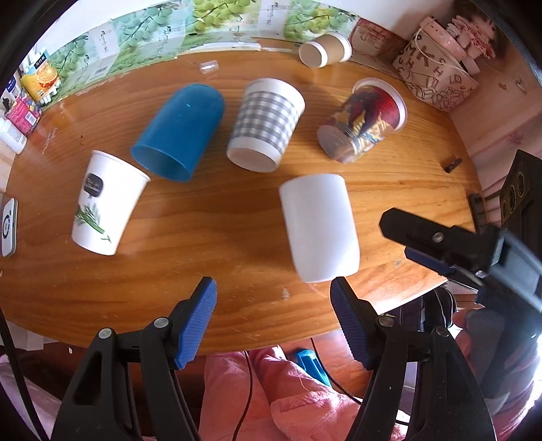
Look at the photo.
In terms of distance to the camera, between the point at (413, 115) and the point at (348, 211) the larger belongs to the point at (413, 115).
The point at (368, 228) has a depth from the camera of 23.3cm.
From where the picture was taken, the point at (262, 217) is about 21.2cm away.
The depth of the point at (183, 75) is 23.8cm.
